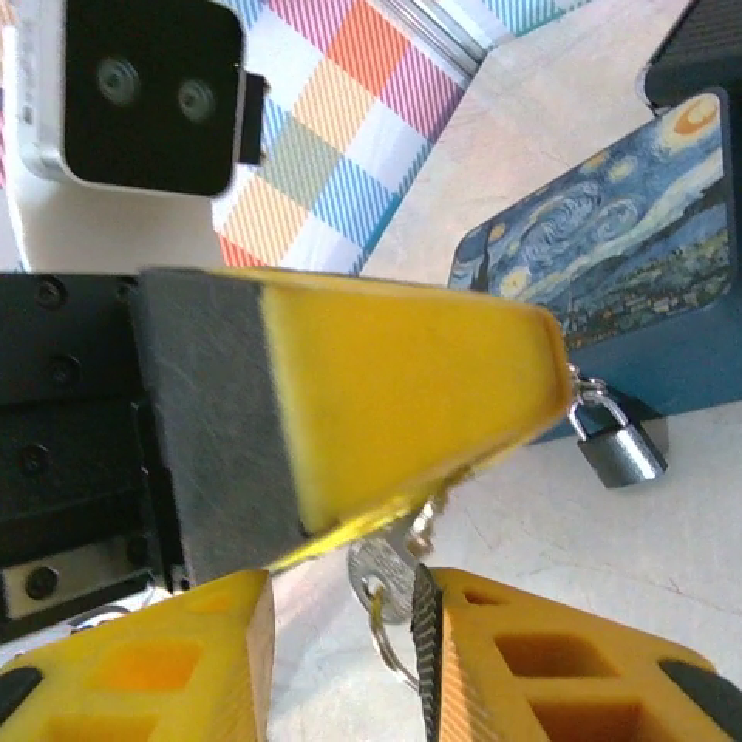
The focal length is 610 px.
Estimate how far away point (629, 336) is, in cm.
25.3
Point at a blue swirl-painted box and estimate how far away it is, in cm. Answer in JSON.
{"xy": [663, 251], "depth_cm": 25.6}
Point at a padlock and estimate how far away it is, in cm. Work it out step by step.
Position in the image: (623, 455)
Edges: (582, 394), (640, 481)
Span in the image = √((640 - 582)² + (481 - 394)²) = 105 px
Physical span ≈ 5.0 cm
Depth = focal length × physical span / span in the image = 610 × 5.0 / 105 = 29.0 cm
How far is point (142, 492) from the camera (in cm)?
12.1
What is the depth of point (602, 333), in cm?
26.4
